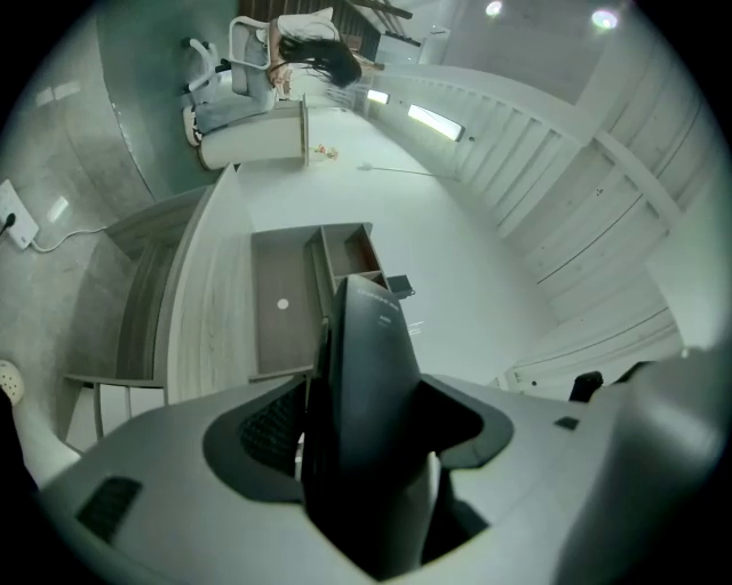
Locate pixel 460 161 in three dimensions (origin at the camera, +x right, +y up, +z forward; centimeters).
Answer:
(119.7, 164.9, 171.2)

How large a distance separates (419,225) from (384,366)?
4.103 ft

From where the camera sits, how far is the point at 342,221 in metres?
1.04

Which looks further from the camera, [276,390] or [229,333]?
[229,333]

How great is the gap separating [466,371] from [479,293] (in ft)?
1.68

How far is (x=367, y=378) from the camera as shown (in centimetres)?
8.8

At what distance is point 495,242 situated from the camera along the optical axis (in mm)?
1303

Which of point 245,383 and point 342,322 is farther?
point 245,383

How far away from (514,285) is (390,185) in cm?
131.7

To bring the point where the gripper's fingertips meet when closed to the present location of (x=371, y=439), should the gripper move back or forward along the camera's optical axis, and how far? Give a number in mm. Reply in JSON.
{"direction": "back", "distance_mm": 40}

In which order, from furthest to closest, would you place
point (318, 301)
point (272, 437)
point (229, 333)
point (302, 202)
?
point (302, 202), point (318, 301), point (229, 333), point (272, 437)

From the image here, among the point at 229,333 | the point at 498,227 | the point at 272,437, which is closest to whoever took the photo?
the point at 272,437

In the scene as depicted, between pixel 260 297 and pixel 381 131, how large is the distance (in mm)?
3415

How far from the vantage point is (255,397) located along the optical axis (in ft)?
0.22

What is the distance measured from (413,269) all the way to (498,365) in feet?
2.35

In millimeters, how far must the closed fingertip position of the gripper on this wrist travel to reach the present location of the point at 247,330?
593

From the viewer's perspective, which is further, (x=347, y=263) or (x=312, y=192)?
(x=312, y=192)

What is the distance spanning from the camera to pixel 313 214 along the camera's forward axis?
3.386ft

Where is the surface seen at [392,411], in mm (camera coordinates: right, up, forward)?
(15, -66, 83)

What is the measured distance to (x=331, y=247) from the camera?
0.90m

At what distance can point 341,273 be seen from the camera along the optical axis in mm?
833

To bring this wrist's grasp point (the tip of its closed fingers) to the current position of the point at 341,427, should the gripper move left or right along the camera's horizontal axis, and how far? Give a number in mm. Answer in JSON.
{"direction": "left", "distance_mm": 19}

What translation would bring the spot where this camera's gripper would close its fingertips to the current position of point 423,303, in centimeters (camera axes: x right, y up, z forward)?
(29.0, -0.5, 74.4)

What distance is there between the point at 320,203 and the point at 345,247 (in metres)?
0.45

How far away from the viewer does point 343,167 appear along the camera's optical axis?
141.9 centimetres

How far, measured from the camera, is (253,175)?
3.790ft

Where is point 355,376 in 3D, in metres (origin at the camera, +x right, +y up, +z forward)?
(-0.005, -0.045, 0.086)
